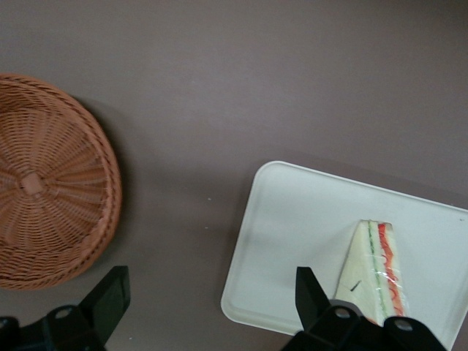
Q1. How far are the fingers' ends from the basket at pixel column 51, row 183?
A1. 36.7 centimeters away.

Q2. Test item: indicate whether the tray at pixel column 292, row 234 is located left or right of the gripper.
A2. Easy: right.

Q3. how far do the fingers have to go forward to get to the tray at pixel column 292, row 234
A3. The tray at pixel column 292, row 234 is 26.0 centimeters ahead.

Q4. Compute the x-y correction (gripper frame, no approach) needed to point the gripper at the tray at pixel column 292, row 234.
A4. The gripper should go 10.0 centimeters right and 7.6 centimeters down.

